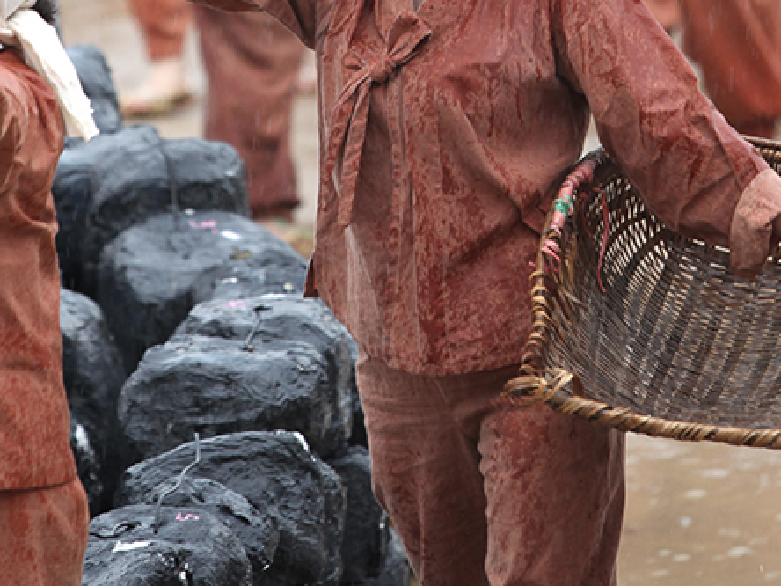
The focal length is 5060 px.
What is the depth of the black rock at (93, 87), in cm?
1045.3
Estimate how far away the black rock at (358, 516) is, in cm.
824.2
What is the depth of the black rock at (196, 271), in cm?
918.7
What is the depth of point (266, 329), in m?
8.297
